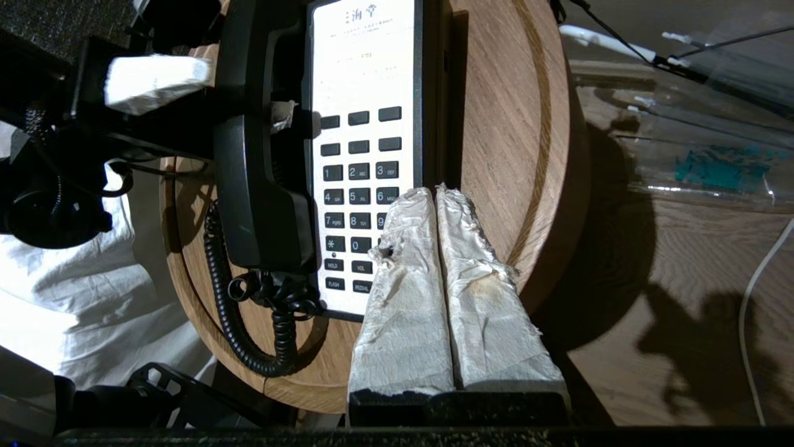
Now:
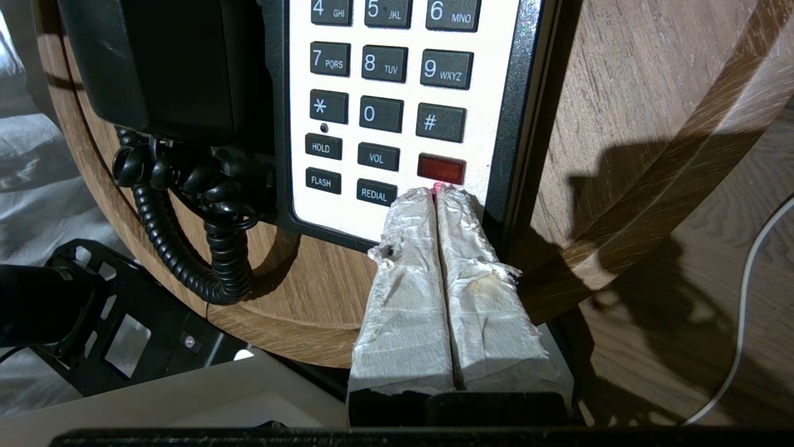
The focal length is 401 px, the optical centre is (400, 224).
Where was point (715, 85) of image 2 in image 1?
[527, 213]
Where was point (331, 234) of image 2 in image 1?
[344, 314]
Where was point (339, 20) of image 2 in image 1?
[338, 202]
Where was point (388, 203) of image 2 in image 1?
[370, 291]
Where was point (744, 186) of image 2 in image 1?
[711, 265]
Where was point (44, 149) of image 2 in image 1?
[137, 291]
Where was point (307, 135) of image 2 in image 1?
[326, 259]
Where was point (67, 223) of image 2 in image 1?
[142, 351]
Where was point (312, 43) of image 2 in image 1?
[326, 214]
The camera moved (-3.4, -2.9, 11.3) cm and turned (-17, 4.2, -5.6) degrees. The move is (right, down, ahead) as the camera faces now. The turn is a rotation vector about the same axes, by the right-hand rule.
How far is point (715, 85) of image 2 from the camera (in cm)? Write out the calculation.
In image 1: (527, 213)
Lens distortion: small
Corrected for the turn = (527, 213) rotated by (17, -4.2, 5.6) degrees = (507, 103)
Disparity in x = 507 - 715 = -208 px
Pixels from centre = 507 - 400 = 107 px
Depth = (focal length * move right - pixels from centre * move ahead) / disparity = (401 * (-3.4) - 107 * 11.3) / (-208) = (-1363.4 - 1209.1) / (-208) = -2572.5 / (-208) = 12.4 cm
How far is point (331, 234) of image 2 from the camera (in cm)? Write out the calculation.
In image 1: (344, 314)
Lens distortion: small
Corrected for the turn = (344, 314) rotated by (17, -4.2, 5.6) degrees = (312, 187)
Disparity in y = 187 - 234 = -47 px
Pixels from centre = 187 - 224 = -37 px
Depth = (focal length * move down - pixels from centre * move ahead) / disparity = (401 * (-2.9) - (-37) * 11.3) / (-47) = (-1162.9 - (-418.1)) / (-47) = -744.8 / (-47) = 15.8 cm
